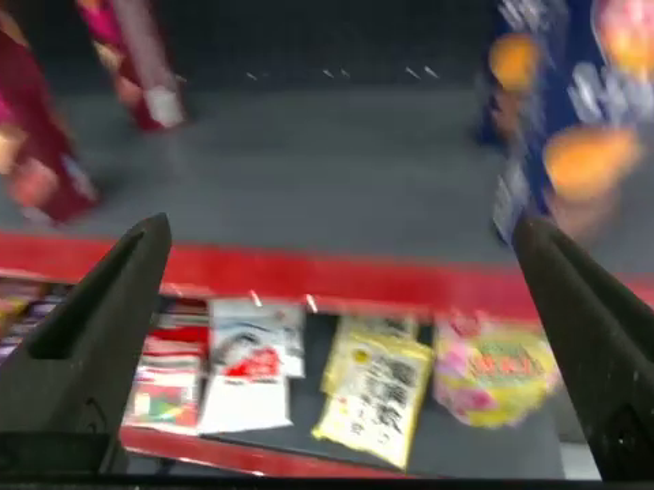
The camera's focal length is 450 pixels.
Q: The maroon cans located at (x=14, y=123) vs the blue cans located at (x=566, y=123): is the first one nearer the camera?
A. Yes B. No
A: B
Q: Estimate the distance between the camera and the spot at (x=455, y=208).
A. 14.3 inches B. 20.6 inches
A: A
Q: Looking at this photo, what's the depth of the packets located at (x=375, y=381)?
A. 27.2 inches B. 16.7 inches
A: A
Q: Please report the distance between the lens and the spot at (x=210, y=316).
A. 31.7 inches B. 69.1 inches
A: A
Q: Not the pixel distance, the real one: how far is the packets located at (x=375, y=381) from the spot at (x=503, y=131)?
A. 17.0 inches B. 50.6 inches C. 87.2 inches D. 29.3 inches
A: A
